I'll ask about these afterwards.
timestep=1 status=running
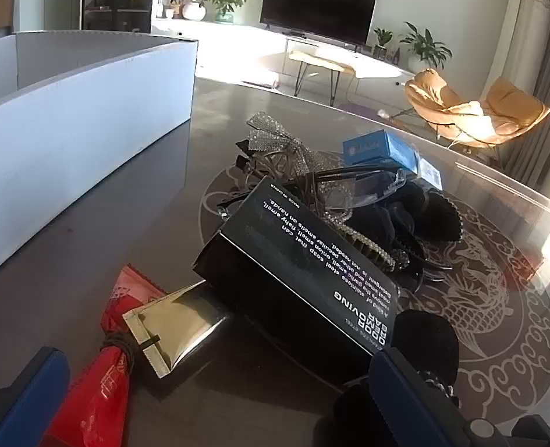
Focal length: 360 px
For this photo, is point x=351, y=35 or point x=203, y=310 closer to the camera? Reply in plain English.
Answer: Looking at point x=351, y=35 and point x=203, y=310, what sits nearer the lens is point x=203, y=310.
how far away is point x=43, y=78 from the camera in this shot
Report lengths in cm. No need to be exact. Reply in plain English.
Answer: Along the camera's viewing axis, point x=43, y=78 is 41 cm out.
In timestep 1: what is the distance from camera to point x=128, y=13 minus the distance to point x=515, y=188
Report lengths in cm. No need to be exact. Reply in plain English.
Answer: From the camera, point x=128, y=13 is more distant than point x=515, y=188 by 220 cm.
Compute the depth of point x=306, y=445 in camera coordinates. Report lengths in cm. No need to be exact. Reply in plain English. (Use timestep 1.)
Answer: The picture puts point x=306, y=445 at a depth of 15 cm.
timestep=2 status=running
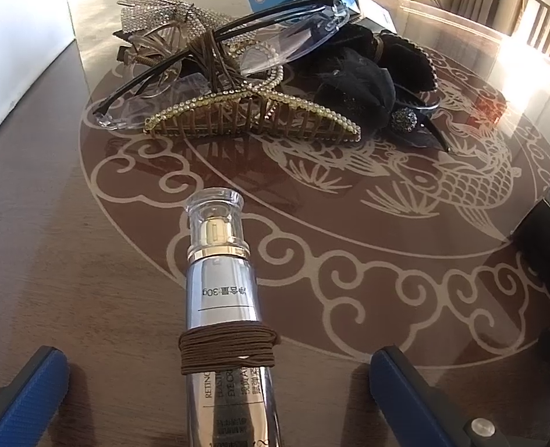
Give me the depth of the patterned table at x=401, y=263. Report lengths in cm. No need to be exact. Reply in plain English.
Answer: The distance from the camera to the patterned table at x=401, y=263 is 15 cm.
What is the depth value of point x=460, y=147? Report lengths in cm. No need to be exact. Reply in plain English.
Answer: Relative to the camera, point x=460, y=147 sits at a depth of 21 cm.
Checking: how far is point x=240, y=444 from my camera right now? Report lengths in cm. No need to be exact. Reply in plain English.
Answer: Measured from the camera, point x=240, y=444 is 7 cm away.
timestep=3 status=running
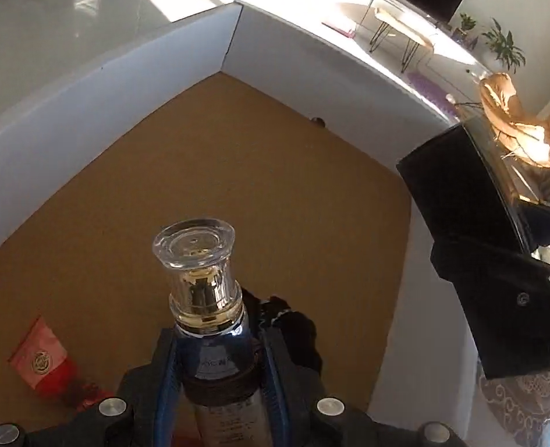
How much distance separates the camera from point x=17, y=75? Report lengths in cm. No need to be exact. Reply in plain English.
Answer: The z-distance from the camera to point x=17, y=75 is 106 cm.
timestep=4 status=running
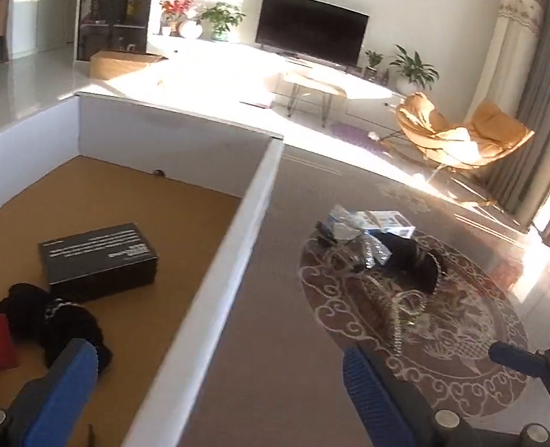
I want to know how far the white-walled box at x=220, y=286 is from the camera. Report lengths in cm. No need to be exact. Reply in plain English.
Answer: In this image, the depth of the white-walled box at x=220, y=286 is roughly 21 cm.
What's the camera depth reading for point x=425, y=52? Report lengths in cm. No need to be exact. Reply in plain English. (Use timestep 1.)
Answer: As far as I can tell, point x=425, y=52 is 252 cm from the camera.
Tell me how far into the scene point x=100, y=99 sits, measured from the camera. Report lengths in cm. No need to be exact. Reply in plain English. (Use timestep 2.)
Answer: From the lens, point x=100, y=99 is about 20 cm away.
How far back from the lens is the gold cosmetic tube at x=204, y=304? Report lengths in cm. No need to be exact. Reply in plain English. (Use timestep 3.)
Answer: The distance from the camera to the gold cosmetic tube at x=204, y=304 comes out to 9 cm.
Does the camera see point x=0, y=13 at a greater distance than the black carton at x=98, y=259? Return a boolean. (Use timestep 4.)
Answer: True
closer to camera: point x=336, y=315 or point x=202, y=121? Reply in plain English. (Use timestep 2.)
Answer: When point x=336, y=315 and point x=202, y=121 are compared by distance to the camera, the closer is point x=336, y=315.
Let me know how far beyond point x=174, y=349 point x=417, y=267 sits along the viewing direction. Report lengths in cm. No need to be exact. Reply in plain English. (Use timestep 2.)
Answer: From the viewpoint, point x=417, y=267 is farther than point x=174, y=349 by approximately 3 cm.
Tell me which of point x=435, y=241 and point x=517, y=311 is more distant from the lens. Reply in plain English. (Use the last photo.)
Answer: Comparing how far point x=435, y=241 and point x=517, y=311 are from the camera, the farther is point x=435, y=241.
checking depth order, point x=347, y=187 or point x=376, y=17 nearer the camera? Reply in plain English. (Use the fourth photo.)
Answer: Between point x=347, y=187 and point x=376, y=17, the one closer to the camera is point x=347, y=187.
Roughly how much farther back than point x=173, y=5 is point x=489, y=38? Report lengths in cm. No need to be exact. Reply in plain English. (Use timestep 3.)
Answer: The camera's distance to point x=489, y=38 is greater than its distance to point x=173, y=5 by 44 cm.
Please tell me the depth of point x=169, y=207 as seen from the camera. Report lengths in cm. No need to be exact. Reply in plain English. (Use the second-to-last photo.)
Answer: Point x=169, y=207 sits 26 cm from the camera.
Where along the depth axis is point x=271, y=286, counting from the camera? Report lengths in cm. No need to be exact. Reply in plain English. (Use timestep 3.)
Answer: Point x=271, y=286 lies at roughly 25 cm from the camera.
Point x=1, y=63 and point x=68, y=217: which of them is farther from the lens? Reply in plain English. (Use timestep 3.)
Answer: Of point x=1, y=63 and point x=68, y=217, the one sitting further away is point x=1, y=63.
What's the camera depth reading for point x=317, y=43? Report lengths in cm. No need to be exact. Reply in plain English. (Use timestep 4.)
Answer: Point x=317, y=43 is at a depth of 279 cm.
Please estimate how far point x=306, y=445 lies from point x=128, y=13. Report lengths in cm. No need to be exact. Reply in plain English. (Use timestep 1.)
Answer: The real-world distance between point x=306, y=445 and point x=128, y=13 is approximately 361 cm.
